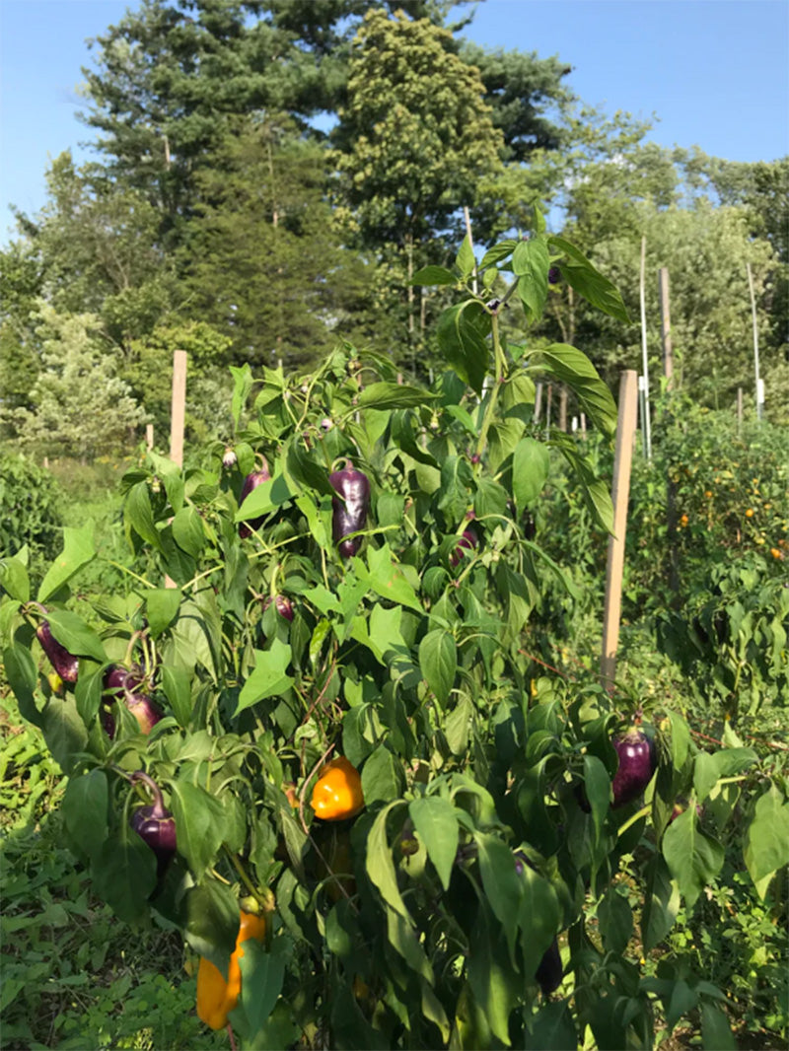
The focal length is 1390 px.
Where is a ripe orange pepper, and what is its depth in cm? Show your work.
Pixel: (216, 983)
Opposite edges: (204, 1021), (254, 916)
Size in the image = √((254 − 204)² + (1021 − 916)²) = 116 px
Actual size ≈ 12.8 cm
Depth = focal length × actual size / size in the image = 1390 × 12.8 / 116 = 153.4 cm
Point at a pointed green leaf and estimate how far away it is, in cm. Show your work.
Pixel: (437, 832)
Opposite edges: (427, 796), (448, 888)
Size in the image = √((448 − 427)² + (888 − 796)²) = 94 px
Actual size ≈ 8.2 cm
Depth = focal length × actual size / size in the image = 1390 × 8.2 / 94 = 121.3 cm
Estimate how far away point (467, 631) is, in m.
1.565
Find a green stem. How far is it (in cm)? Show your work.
Pixel: (495, 385)
Opposite edges: (481, 455), (497, 315)
Size in the image = √((497 − 481)² + (455 − 315)²) = 141 px
Actual size ≈ 16.5 cm
Depth = focal length × actual size / size in the image = 1390 × 16.5 / 141 = 162.7 cm
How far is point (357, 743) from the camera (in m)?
1.499
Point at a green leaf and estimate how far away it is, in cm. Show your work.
Pixel: (491, 976)
Opposite edges: (481, 908), (502, 1043)
Size in the image = √((502 − 481)² + (1043 − 908)²) = 137 px
Actual size ≈ 12.7 cm
Depth = focal length × actual size / size in the image = 1390 × 12.7 / 137 = 128.9 cm
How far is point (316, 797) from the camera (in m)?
1.545
